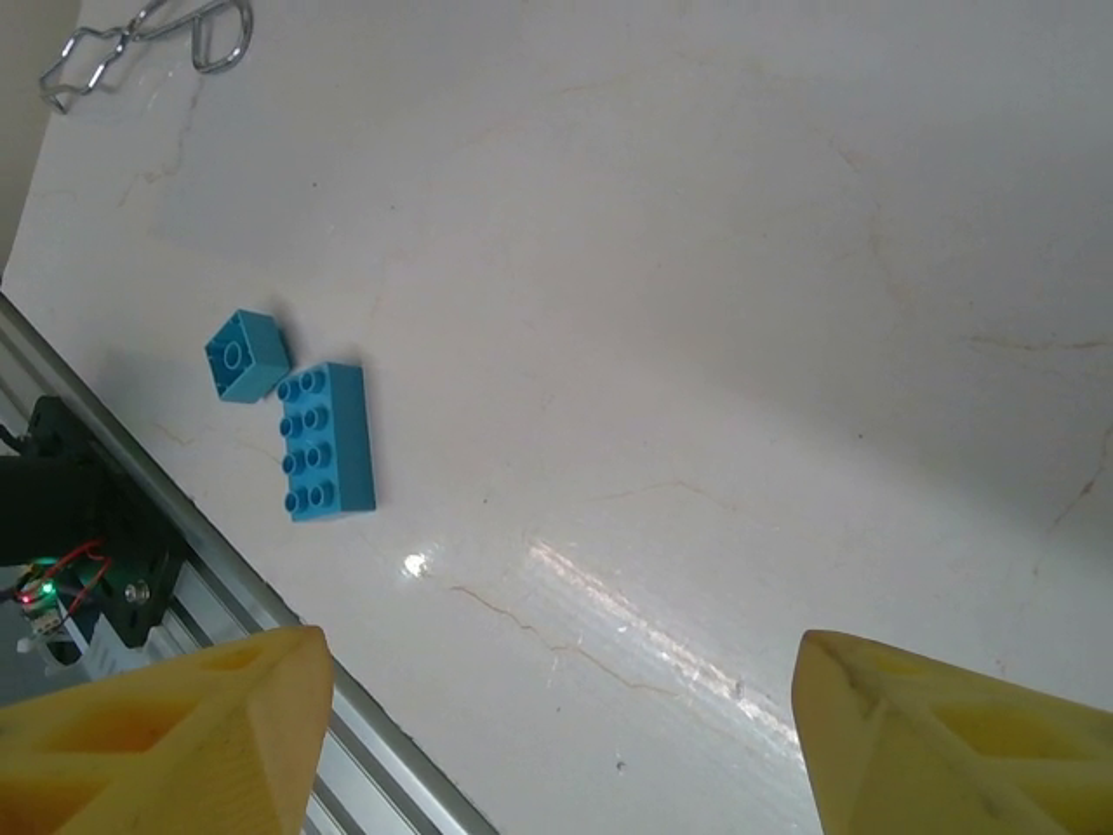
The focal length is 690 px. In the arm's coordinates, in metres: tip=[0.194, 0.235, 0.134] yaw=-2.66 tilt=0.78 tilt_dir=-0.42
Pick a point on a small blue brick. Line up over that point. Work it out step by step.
Small blue brick: pixel (326, 434)
Where the gripper would land: (784, 578)
Gap right in the picture: about -0.180 m
Gap up in the picture: about 0.049 m
Picture right, in the arm's axes = (cos(yaw), sin(yaw)) = (cos(-2.66), sin(-2.66)) = (-0.886, -0.463)
Picture up, in the arm's axes = (-sin(yaw), cos(yaw)) = (0.463, -0.886)
Move = gap right * picture right + gap up * picture up = -0.180 * (-0.886, -0.463) + 0.049 * (0.463, -0.886) = (0.182, 0.040) m
Goal = tip + move = (0.194, 0.235) + (0.182, 0.040) = (0.376, 0.275) m
Distance to move = sqrt(0.182^2 + 0.040^2) = 0.186 m
Lined up already (within 0.02 m)? 0.186 >= 0.02, so no
